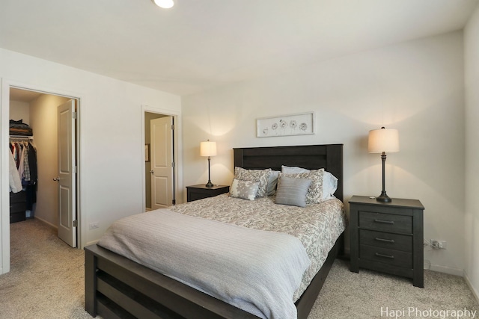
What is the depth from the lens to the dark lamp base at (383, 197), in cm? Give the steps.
Edge pixels: (376, 198), (391, 198)
True span across the view ~ 16.2 cm
Apparent span = 391 - 376 = 15 px
Focal length ~ 230 px
Depth = focal length * true span / apparent span = 230 * 16.2 / 15 = 248.4 cm
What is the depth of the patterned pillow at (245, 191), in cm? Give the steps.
Edge pixels: (229, 187), (257, 191)
True span across the view ~ 36.0 cm
Apparent span = sqrt((257 - 229)**2 + (191 - 187)**2) = 28 px
Depth = focal length * true span / apparent span = 230 * 36.0 / 28 = 295.7 cm
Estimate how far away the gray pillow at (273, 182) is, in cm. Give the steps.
Edge pixels: (275, 170), (268, 195)
True span across the view ~ 34.9 cm
Apparent span = sqrt((275 - 268)**2 + (195 - 170)**2) = 26 px
Depth = focal length * true span / apparent span = 230 * 34.9 / 26 = 308.7 cm
